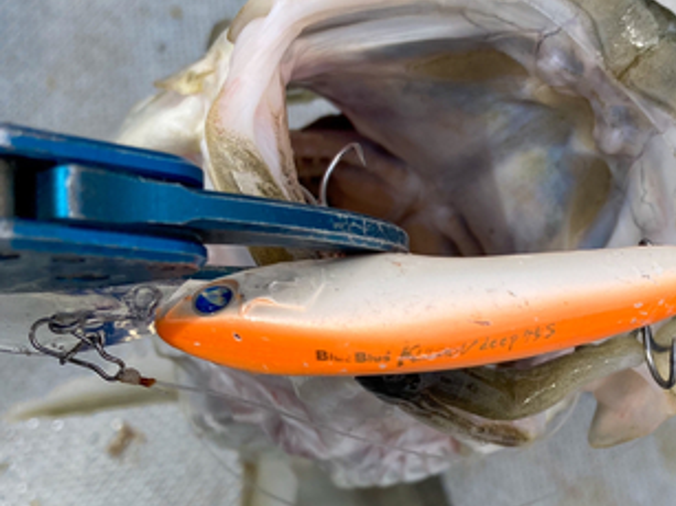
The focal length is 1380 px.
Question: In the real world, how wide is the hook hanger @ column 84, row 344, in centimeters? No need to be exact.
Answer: 1

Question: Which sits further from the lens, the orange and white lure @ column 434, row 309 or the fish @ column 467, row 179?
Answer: fish

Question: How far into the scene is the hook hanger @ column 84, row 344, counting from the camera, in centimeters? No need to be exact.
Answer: 24

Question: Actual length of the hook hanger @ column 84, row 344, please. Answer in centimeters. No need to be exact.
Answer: 2

